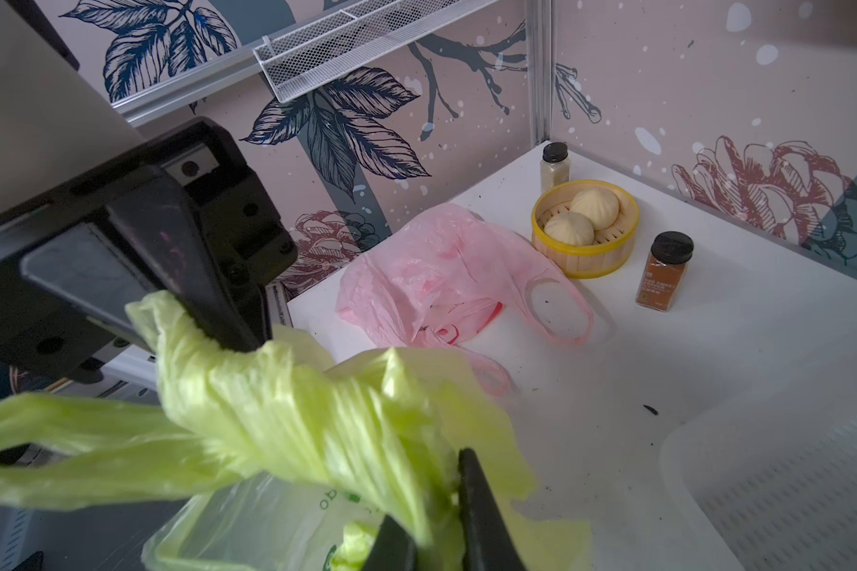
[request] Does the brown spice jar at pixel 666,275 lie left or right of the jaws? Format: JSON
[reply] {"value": "right"}
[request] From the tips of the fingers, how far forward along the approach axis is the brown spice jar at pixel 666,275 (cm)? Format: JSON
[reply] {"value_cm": 31.2}
